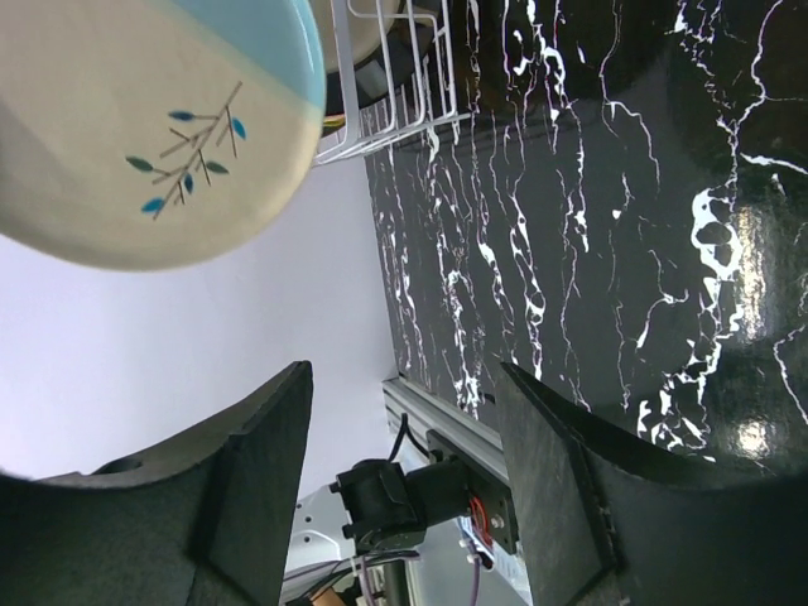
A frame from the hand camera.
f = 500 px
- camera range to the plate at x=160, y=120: 269mm.
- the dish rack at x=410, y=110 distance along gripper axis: 405mm.
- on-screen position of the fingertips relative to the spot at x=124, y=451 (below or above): Above.
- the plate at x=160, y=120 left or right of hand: Left.
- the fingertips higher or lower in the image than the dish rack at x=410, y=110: Lower.
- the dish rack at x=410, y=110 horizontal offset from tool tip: Right 5mm.
